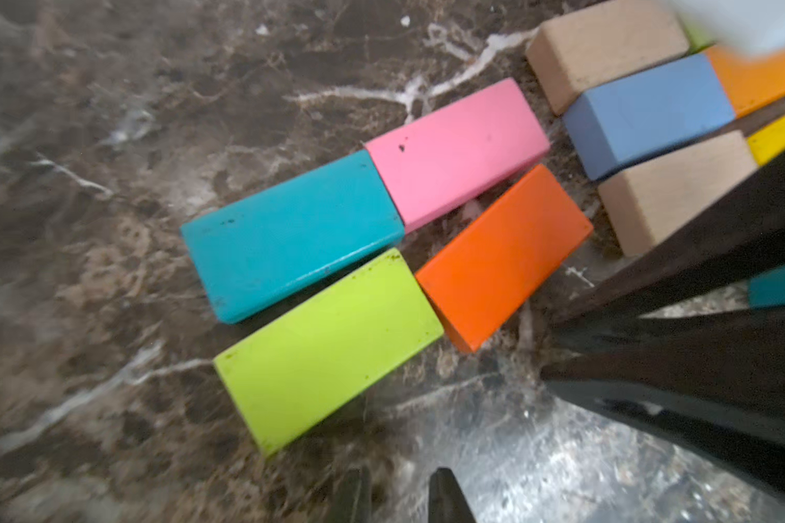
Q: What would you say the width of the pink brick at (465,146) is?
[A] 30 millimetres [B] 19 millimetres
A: A
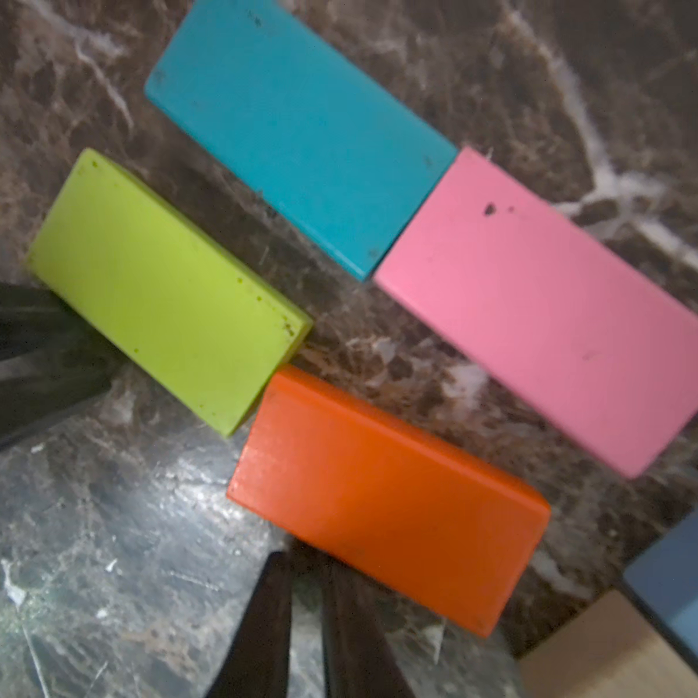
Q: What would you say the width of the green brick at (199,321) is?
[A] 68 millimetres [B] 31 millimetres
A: B
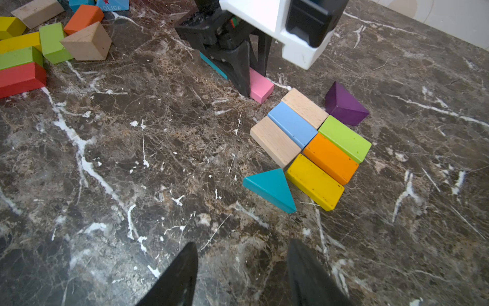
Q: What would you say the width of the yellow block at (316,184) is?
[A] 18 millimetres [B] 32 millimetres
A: B
